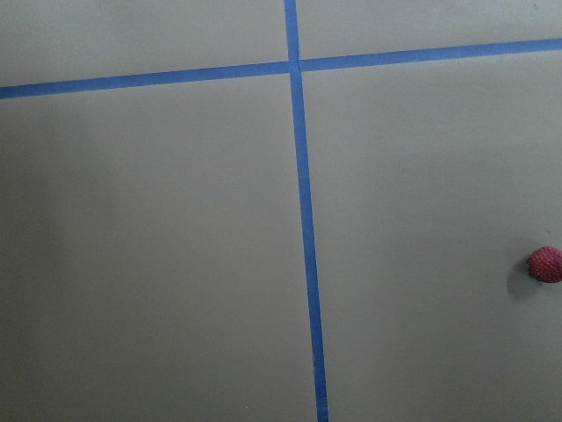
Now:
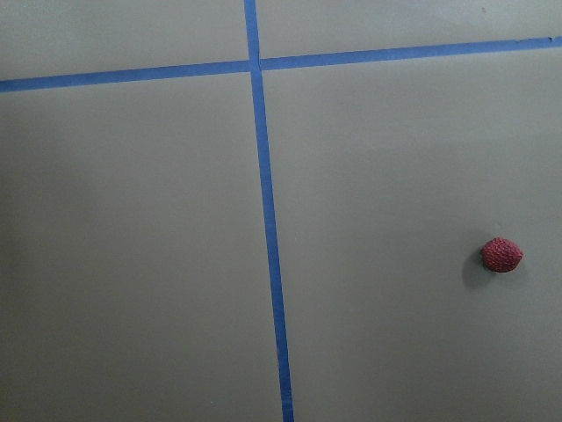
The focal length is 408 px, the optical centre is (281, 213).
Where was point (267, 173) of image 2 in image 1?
[305, 177]
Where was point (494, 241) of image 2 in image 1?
[543, 250]
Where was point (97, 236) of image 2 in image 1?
[135, 238]
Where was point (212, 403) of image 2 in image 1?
[246, 408]
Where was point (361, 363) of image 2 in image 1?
[399, 373]
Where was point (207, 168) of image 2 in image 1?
[245, 171]
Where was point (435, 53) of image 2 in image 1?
[483, 52]
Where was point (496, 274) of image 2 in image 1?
[543, 285]
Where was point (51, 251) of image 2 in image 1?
[89, 253]
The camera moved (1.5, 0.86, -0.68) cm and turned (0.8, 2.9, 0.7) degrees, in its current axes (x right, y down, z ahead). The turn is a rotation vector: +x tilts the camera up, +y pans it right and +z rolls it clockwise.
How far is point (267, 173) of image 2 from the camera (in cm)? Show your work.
Same point in image 1: (305, 177)
Lens distortion: small
With the camera's turn undone = (305, 177) rotated by (-0.8, -2.9, -0.7) degrees = (284, 183)
Shift in x = 284 - 267 = 17 px
Pixels from centre = 284 - 281 = 3 px
Depth = (focal length · move right - pixels from centre · move ahead) / shift = (408 · 1.5 - 3 · (-0.68)) / 17 = (612 - (-2.04)) / 17 = 614.04 / 17 = 36.1 cm
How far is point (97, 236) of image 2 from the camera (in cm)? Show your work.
Same point in image 1: (135, 238)
Lens distortion: small
With the camera's turn undone = (135, 238) rotated by (-0.8, -2.9, -0.7) degrees = (111, 246)
Shift in x = 111 - 97 = 14 px
Pixels from centre = 111 - 281 = -170 px
Depth = (focal length · move right - pixels from centre · move ahead) / shift = (408 · 1.5 - (-170) · (-0.68)) / 14 = (612 - 115.6) / 14 = 496.4 / 14 = 35.5 cm
